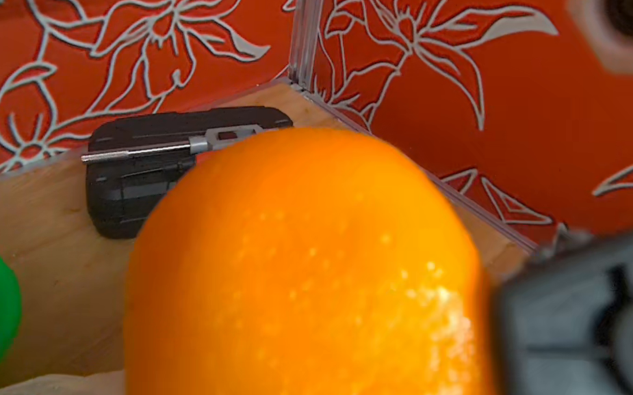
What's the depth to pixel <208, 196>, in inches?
about 2.6 inches
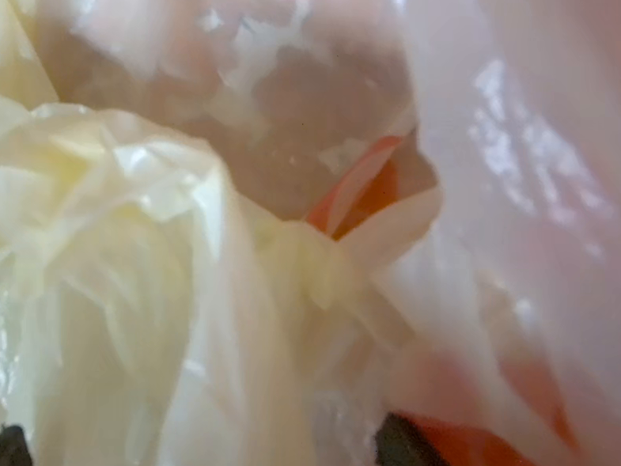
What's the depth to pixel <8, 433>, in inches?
about 3.4 inches
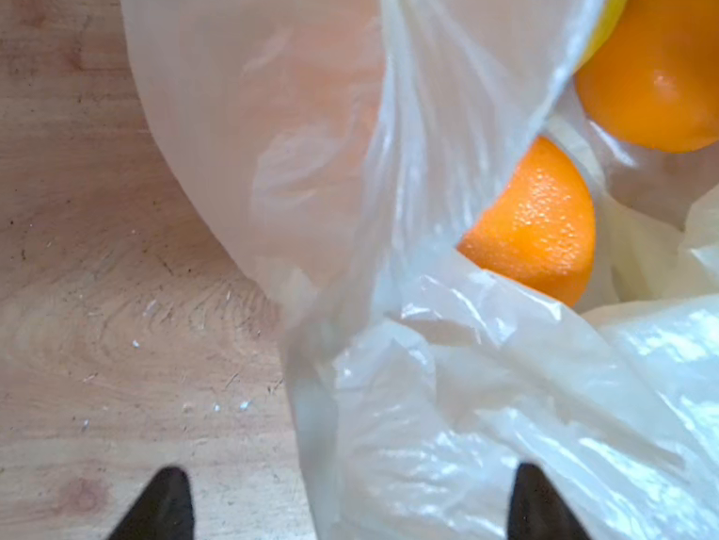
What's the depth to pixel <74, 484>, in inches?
about 9.0 inches
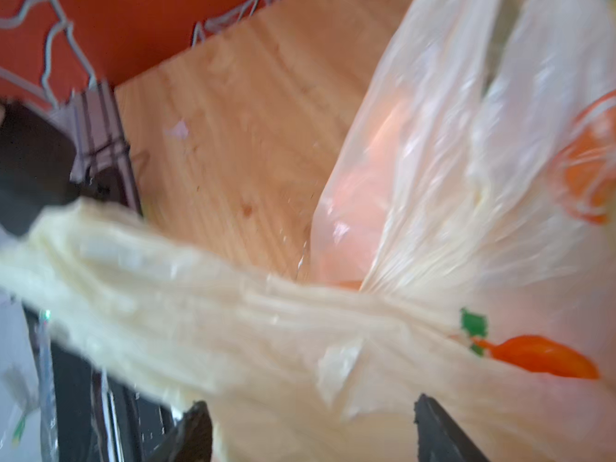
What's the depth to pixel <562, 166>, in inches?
about 3.9 inches
